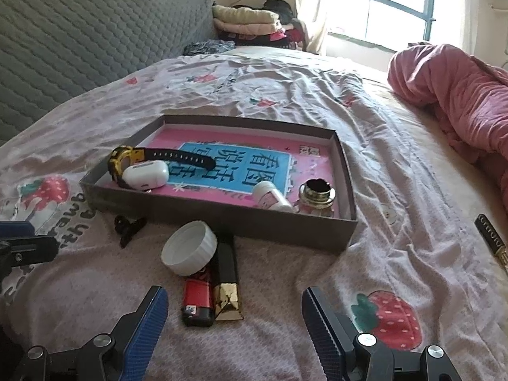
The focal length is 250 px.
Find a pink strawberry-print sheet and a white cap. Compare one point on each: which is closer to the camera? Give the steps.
Pink strawberry-print sheet: at (253, 373), depth ≈ 14.9 cm
White cap: at (191, 248), depth ≈ 20.9 cm
Depths: 14.9 < 20.9
Closer to the camera: pink strawberry-print sheet
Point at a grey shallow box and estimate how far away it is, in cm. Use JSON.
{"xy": [325, 233], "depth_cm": 21.5}
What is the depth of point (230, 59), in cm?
84.7
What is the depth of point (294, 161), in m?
0.34
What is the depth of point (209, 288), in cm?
19.9
